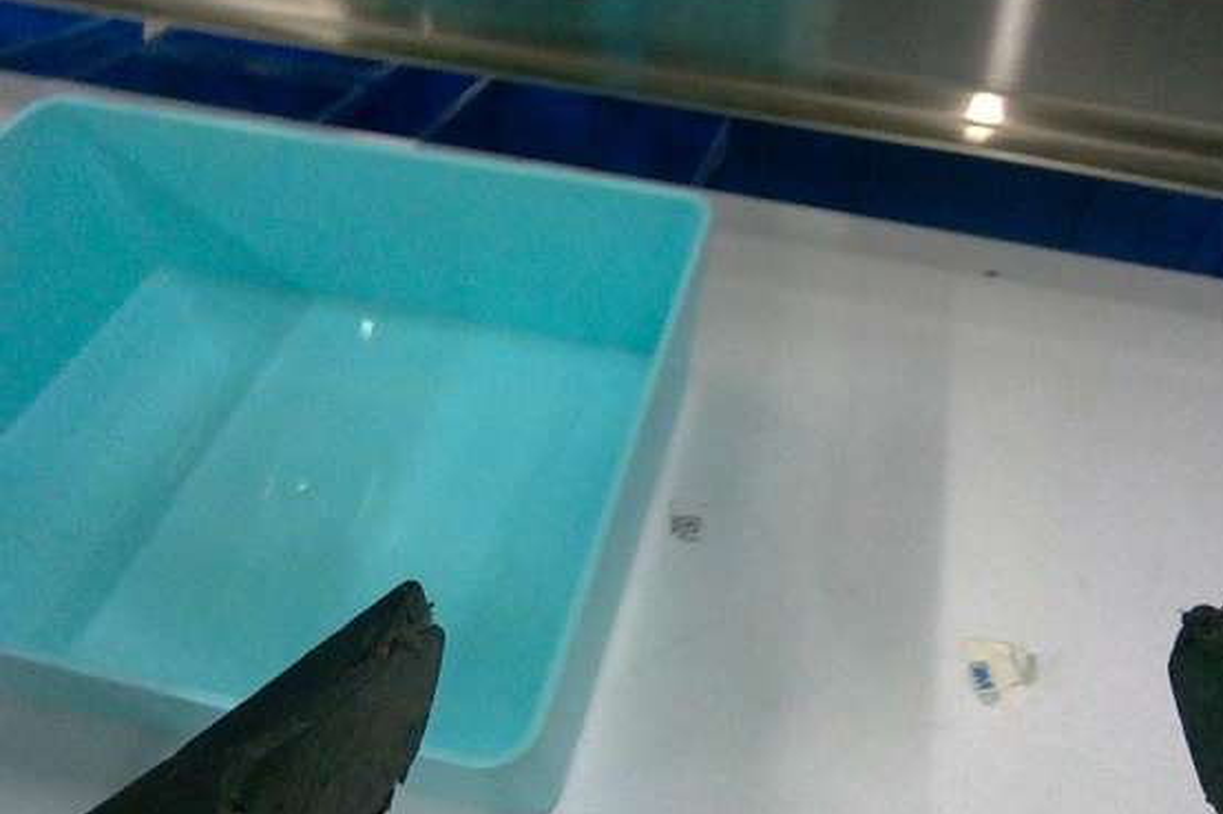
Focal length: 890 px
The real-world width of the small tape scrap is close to 2.7cm.
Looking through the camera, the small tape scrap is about 35.0cm away.
